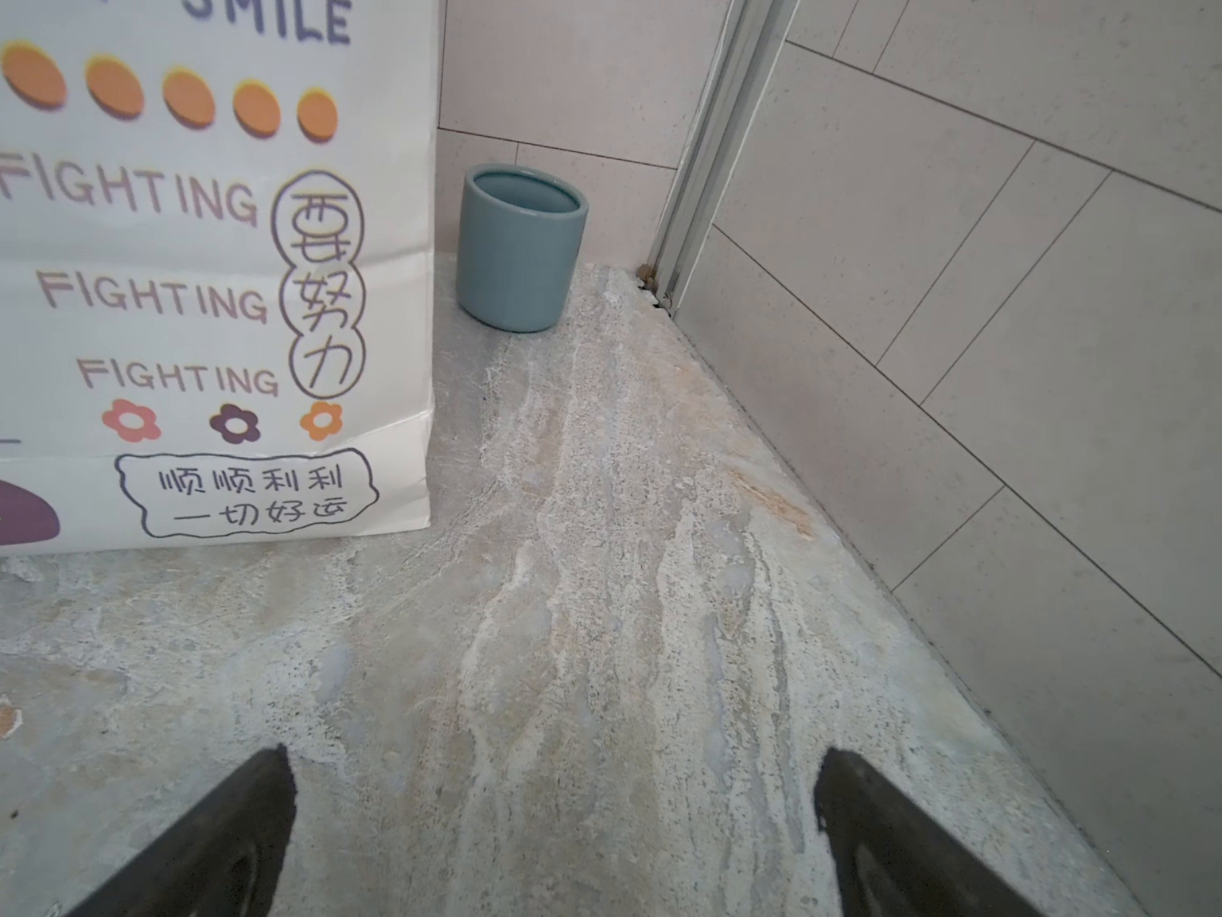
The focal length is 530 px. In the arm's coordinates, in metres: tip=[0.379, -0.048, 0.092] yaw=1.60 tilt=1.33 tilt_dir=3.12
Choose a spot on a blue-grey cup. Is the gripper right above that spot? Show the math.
Blue-grey cup: pixel (511, 232)
Going straight down, the gripper lands at: (485, 911)
Offset right in the image ≈ -0.018 m, after correcting for the viewing angle (in raw pixels, the point is right of the landing spot)
Offset up in the image ≈ 0.284 m
Image right, in the arm's axes = (cos(yaw), sin(yaw)) = (cos(1.60), sin(1.60)) = (-0.029, 1.000)
Image up, in the arm's axes = (-sin(yaw), cos(yaw)) = (-1.000, -0.029)
Move = offset right × image right + offset up × image up = -0.018 × (-0.029, 1.000) + 0.284 × (-1.000, -0.029) = (-0.283, -0.026) m
New position = tip + move = (0.379, -0.048) + (-0.283, -0.026) = (0.096, -0.074) m
Distance to move = √((-0.283)² + (-0.026)²) = 0.284 m
Lined up (within 0.02 m)? 0.284 ≥ 0.02, so no
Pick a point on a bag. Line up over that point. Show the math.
Bag: pixel (124, 195)
Going straight down, the gripper lands at: (485, 911)
Offset right in the image ≈ -0.102 m
Offset up in the image ≈ 0.090 m
Image right, in the arm's axes = (cos(yaw), sin(yaw)) = (cos(1.60), sin(1.60)) = (-0.029, 1.000)
Image up, in the arm's axes = (-sin(yaw), cos(yaw)) = (-1.000, -0.029)
Move = offset right × image right + offset up × image up = -0.102 × (-0.029, 1.000) + 0.090 × (-1.000, -0.029) = (-0.087, -0.105) m
New position = tip + move = (0.379, -0.048) + (-0.087, -0.105) = (0.292, -0.153) m
Distance to move = √((-0.087)² + (-0.105)²) = 0.136 m
Lined up to begin with (within 0.02 m)? 0.136 ≥ 0.02, so no
